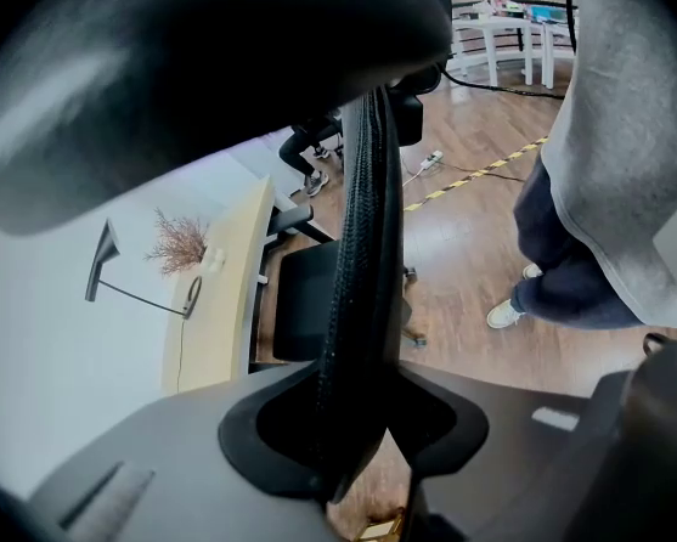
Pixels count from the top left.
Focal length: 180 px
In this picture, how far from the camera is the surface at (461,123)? around 112.5 cm
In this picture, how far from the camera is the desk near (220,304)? around 53.1 cm
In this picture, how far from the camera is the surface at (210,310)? around 56.0 cm
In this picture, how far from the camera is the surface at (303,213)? around 64.4 cm
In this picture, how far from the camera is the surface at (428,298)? around 87.6 cm
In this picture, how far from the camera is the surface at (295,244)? around 160.4 cm
